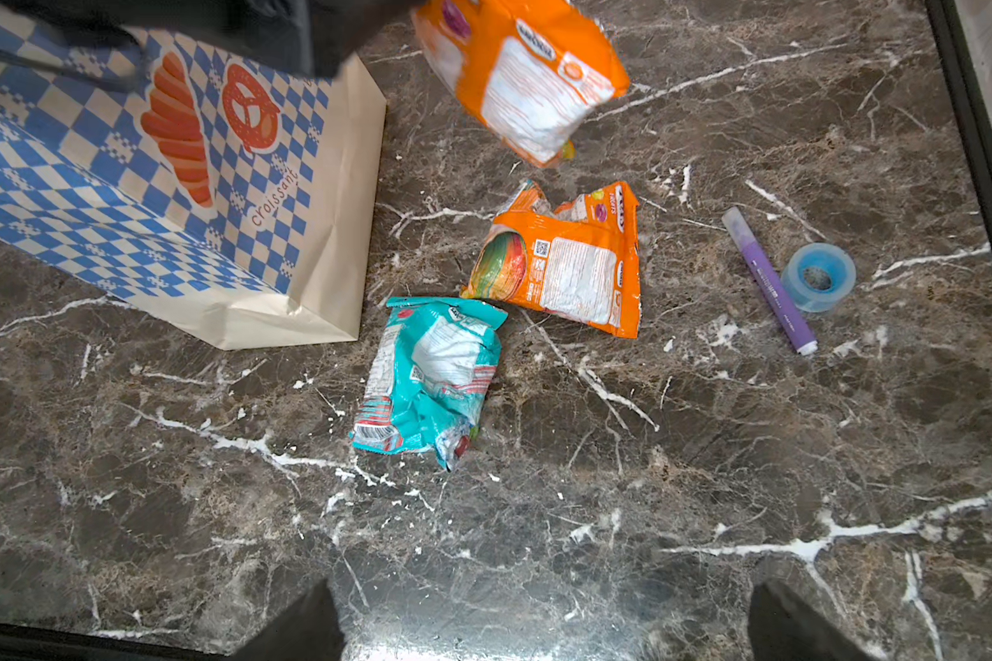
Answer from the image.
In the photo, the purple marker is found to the right of the gripper.
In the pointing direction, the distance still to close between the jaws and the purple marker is 282 mm.
